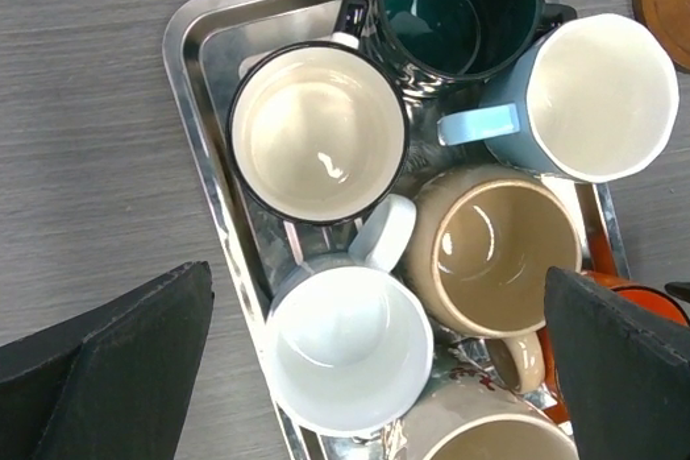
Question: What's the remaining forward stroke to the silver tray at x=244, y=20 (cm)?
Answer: 23.7 centimetres.

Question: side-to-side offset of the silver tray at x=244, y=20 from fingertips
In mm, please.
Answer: Left: 87 millimetres.

